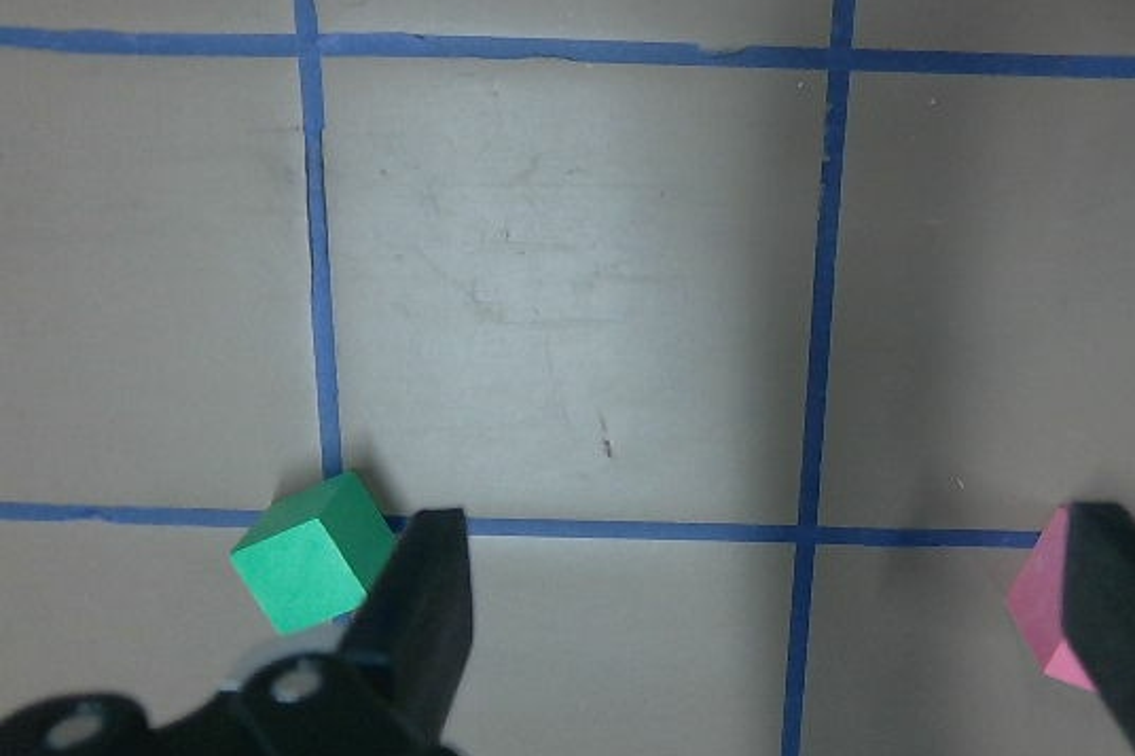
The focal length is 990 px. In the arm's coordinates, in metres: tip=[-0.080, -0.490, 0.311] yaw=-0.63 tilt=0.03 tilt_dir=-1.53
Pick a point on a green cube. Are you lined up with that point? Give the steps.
Green cube: at (308, 562)
Where the gripper would land: (720, 213)
Offset right in the image ≈ -0.190 m
Offset up in the image ≈ -0.150 m
Image right, in the arm's axes = (cos(yaw), sin(yaw)) = (cos(-0.63), sin(-0.63)) = (0.808, -0.589)
Image up, in the arm's axes = (-sin(yaw), cos(yaw)) = (0.589, 0.808)
Move = offset right · image right + offset up · image up = -0.190 · (0.808, -0.589) + (-0.150) · (0.589, 0.808) = (-0.242, -0.009) m
Goal = tip + move = (-0.080, -0.490) + (-0.242, -0.009) = (-0.322, -0.499) m
Length of the move = √((-0.242)² + (-0.009)²) = 0.242 m
Lined up (within 0.02 m)? 0.242 ≥ 0.02, so no
